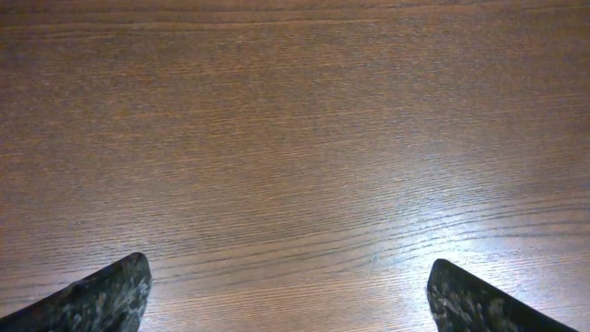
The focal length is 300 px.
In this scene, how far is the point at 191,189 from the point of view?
193 millimetres

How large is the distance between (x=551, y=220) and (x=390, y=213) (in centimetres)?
13.1

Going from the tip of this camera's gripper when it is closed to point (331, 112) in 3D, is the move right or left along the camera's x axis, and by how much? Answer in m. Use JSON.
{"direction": "right", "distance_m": 0.023}

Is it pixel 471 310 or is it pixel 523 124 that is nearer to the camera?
pixel 471 310

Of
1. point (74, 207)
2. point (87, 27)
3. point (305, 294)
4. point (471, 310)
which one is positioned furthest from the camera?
point (305, 294)

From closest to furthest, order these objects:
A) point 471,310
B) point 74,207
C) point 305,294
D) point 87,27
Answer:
point 471,310, point 87,27, point 74,207, point 305,294

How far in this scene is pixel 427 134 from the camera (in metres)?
0.199

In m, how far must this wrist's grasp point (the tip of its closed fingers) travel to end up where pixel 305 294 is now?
0.143

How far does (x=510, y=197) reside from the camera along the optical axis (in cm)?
21.8

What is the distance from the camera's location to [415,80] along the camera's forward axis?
18.8 centimetres

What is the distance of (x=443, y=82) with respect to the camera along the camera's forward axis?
0.190 m

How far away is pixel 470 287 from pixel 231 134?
5.81 inches

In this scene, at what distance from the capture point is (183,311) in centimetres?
21.7

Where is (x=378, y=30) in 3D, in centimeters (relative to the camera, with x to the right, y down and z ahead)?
(4.9, -8.1, 17.8)

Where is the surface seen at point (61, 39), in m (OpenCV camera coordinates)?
(-0.129, -0.070, 0.163)

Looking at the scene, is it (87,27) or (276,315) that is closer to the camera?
(87,27)

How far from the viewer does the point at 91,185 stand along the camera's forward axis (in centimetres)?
18.6

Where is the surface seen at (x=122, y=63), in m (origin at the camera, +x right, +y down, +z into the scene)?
(-0.099, -0.059, 0.169)

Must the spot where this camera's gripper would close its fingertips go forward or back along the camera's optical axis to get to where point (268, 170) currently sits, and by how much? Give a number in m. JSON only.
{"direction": "forward", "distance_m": 0.099}

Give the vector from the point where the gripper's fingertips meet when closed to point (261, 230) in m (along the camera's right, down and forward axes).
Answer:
(-0.023, 0.010, 0.110)

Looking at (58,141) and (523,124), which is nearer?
(58,141)

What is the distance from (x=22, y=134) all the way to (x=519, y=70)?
0.310m

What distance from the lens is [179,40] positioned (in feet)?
0.553

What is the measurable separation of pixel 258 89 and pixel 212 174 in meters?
0.061

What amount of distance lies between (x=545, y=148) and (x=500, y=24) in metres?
0.095

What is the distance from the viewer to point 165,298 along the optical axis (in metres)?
0.213

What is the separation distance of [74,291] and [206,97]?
0.433 ft
